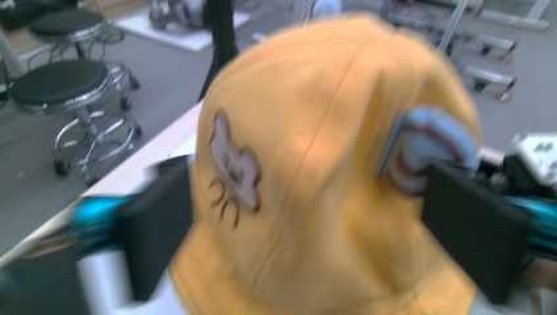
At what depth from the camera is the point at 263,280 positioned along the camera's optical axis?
13.0cm

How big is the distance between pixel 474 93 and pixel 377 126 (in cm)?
198.3

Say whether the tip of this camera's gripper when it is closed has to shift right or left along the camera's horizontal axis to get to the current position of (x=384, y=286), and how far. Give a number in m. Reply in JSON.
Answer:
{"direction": "right", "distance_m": 0.042}

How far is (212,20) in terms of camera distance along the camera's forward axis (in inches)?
49.70

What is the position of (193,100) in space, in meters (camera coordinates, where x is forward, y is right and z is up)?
(1.633, -0.487, 0.328)

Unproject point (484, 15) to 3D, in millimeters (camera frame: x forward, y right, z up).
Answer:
(2604, 1892, 1314)

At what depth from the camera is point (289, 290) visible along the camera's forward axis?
12.5cm

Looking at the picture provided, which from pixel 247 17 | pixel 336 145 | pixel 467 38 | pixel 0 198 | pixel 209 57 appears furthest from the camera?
pixel 247 17

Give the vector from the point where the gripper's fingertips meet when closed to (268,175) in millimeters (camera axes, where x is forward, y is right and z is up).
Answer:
(-1, -14, 0)

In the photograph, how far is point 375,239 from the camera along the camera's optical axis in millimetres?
130

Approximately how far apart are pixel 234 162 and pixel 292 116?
0.119 feet

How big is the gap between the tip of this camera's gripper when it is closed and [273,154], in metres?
0.015

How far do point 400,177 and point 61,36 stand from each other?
1.627 metres

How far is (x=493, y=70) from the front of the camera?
189.8cm

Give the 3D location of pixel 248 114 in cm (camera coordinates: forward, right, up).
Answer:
(11.9, -1.2, 1.8)

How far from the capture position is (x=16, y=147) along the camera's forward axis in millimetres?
1349

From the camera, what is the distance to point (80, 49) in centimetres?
134.7

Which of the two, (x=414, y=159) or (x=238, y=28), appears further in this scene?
(x=238, y=28)

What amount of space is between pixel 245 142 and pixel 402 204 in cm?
7.7

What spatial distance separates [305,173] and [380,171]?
4.5 cm

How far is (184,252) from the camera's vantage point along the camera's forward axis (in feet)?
0.525

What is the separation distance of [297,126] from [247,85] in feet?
0.102

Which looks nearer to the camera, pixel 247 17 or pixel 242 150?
pixel 242 150

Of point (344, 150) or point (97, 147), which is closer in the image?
point (344, 150)

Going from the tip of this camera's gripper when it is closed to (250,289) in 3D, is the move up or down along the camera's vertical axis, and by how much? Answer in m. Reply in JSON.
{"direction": "down", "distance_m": 0.058}

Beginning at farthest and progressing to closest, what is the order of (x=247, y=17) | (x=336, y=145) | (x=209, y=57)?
(x=247, y=17), (x=209, y=57), (x=336, y=145)

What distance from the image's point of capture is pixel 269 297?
0.133 meters
